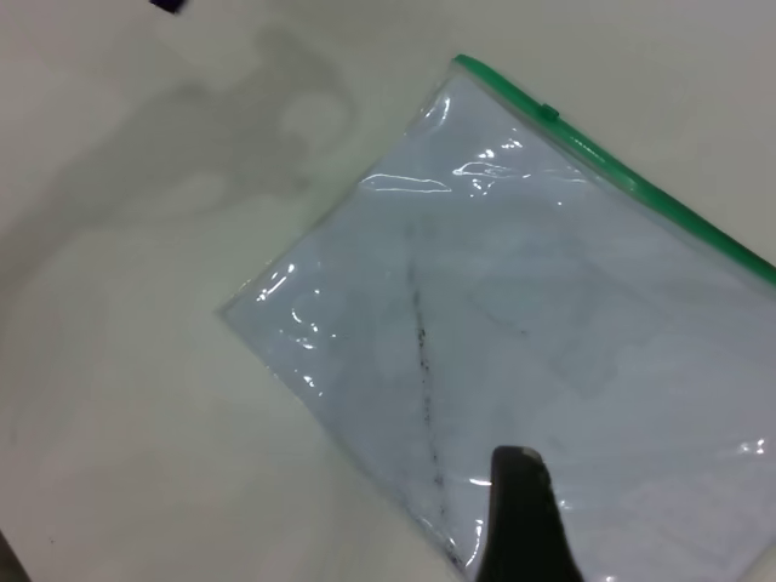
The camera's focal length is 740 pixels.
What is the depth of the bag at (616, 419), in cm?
40.5
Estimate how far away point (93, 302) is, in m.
0.49
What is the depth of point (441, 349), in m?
0.41
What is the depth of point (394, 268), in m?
0.44
